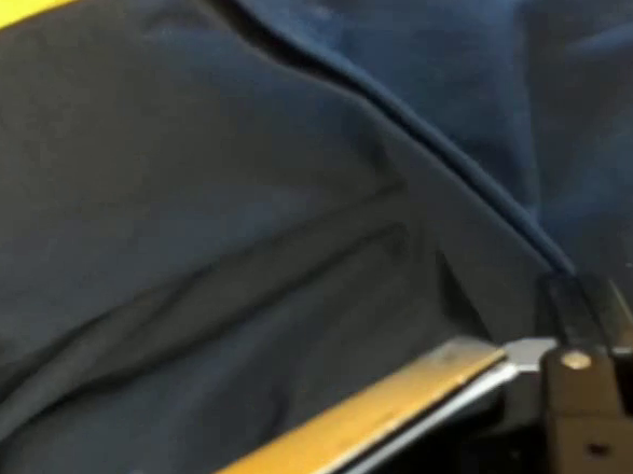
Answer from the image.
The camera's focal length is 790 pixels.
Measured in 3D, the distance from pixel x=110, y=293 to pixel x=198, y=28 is 8.3 cm.
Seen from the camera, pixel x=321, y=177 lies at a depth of 23.6 cm.
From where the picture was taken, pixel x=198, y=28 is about 23.6 cm away.
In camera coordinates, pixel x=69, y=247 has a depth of 25.3 cm.
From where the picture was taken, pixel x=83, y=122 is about 24.9 cm away.
